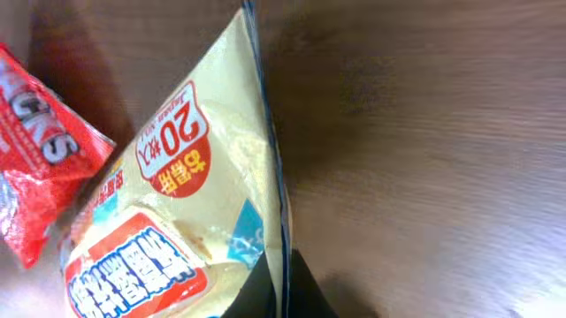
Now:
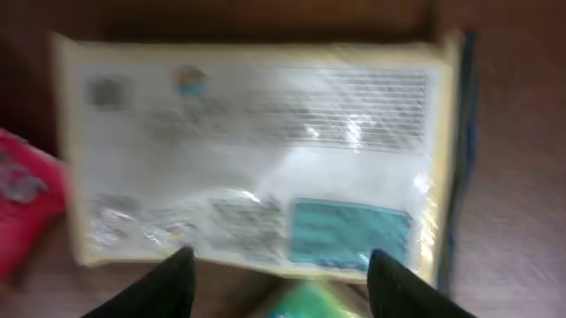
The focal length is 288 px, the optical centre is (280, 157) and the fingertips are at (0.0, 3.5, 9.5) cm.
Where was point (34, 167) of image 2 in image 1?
[67, 125]
